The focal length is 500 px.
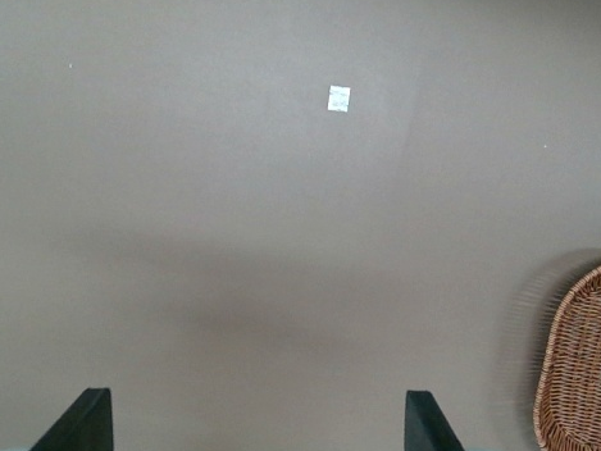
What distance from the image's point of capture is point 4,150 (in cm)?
57.3

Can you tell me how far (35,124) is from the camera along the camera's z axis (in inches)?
22.49

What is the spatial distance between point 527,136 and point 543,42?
0.362ft

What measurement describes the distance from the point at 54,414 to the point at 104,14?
509 millimetres

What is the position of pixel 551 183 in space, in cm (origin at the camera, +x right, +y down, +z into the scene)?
(30.7, -5.1, 61.2)

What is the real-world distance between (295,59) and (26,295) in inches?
16.99

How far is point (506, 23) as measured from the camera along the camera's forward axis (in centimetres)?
57.9

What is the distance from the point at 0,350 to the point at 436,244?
55.4 centimetres

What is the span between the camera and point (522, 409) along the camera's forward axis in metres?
0.651

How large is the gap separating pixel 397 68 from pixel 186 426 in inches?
20.17

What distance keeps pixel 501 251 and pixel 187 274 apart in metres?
0.389

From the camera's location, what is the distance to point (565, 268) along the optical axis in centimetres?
62.7

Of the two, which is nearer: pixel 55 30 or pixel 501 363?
pixel 55 30

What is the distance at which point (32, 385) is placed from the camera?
2.016 feet

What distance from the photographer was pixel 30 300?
1.969 ft

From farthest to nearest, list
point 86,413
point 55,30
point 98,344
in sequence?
point 98,344 → point 55,30 → point 86,413

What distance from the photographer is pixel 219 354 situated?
0.621 meters

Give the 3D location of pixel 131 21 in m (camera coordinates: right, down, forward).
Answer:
(-0.194, -0.234, 0.558)

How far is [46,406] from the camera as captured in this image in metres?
0.630

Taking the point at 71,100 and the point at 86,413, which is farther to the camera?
the point at 71,100

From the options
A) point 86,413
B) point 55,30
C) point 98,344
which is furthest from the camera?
point 98,344

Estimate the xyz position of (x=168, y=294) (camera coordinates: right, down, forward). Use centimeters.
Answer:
(-16.2, 8.4, 60.8)

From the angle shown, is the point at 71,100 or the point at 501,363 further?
the point at 501,363
